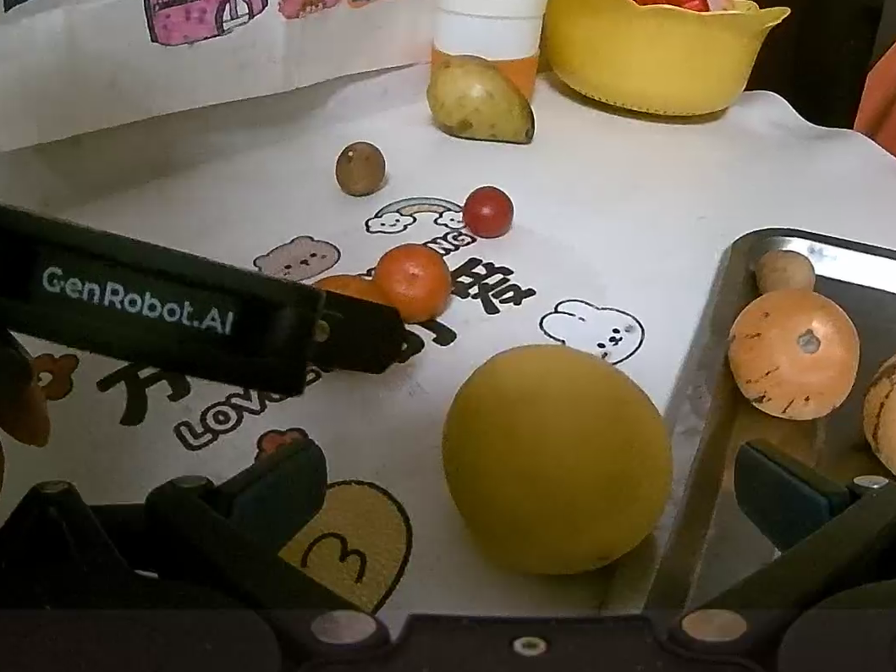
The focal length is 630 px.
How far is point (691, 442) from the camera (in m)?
0.19
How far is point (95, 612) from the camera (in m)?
0.05
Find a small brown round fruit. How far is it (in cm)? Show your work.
Position in the image: (360, 168)
Edges: (361, 141), (361, 196)
Span in pixels = 196 - 141 = 55 px
Physical span: about 2.9 cm
Distance from the camera = focal length * physical span / span in pixels = 630 * 2.9 / 55 = 33.2 cm
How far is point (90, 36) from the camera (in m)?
0.25
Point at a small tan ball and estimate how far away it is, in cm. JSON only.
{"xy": [783, 269], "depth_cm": 26.6}
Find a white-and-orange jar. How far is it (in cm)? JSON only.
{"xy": [491, 26], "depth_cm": 40.3}
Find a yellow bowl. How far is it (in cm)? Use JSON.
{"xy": [651, 51], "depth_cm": 42.0}
